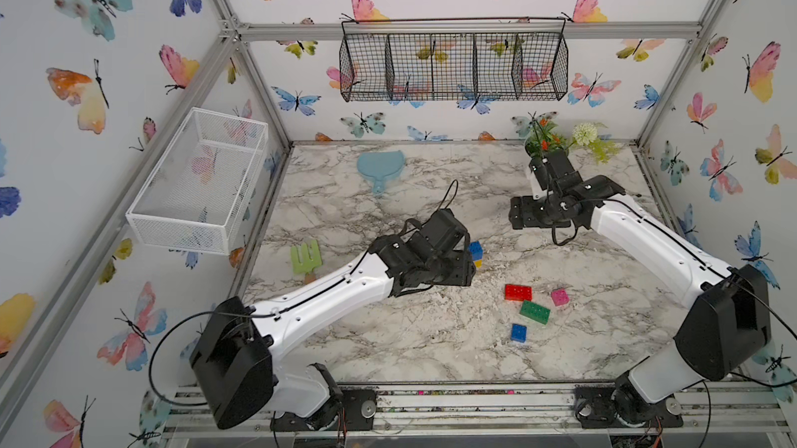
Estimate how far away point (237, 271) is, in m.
0.999
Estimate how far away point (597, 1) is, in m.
0.922
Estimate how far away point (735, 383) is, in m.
0.806
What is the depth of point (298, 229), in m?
1.030
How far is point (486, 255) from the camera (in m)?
0.978
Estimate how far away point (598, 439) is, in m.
0.725
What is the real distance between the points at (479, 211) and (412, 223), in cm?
44.1
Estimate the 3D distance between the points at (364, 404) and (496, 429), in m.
0.266
